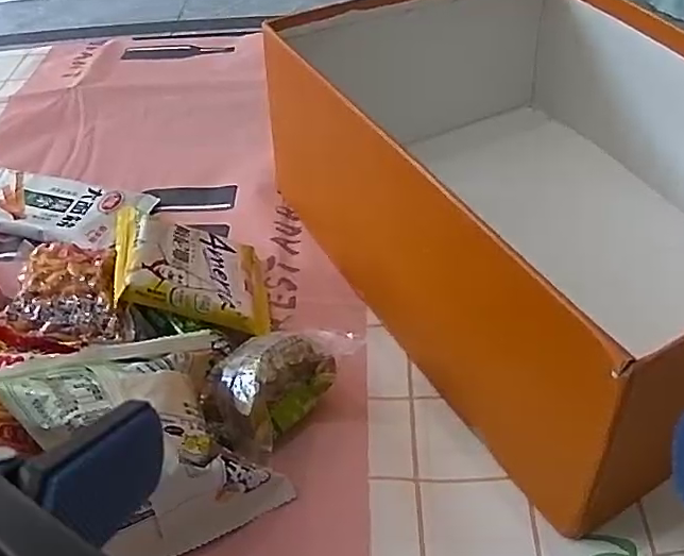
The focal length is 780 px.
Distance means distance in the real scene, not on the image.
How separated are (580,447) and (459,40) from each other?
31.5 centimetres

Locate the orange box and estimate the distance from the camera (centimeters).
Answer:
(486, 293), 30.7 centimeters

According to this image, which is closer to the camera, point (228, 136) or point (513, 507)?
point (513, 507)

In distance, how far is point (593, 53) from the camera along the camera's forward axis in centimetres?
49.9

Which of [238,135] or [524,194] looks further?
[238,135]

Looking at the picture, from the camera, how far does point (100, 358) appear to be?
0.342 m

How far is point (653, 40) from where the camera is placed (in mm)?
446

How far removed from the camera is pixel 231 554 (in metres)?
0.325

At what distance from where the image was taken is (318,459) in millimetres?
360

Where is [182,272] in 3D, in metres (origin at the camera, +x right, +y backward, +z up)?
(-0.080, -0.397, 0.002)

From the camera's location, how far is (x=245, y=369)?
1.128 feet

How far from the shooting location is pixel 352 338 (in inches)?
16.15

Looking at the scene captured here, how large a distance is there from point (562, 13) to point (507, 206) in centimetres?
14.4

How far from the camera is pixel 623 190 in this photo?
19.60 inches

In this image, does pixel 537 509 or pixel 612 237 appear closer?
pixel 537 509

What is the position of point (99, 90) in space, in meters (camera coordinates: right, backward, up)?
(-0.195, -0.604, 0.145)

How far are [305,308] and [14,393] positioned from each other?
0.560 ft

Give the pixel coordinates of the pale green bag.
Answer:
(114,398)
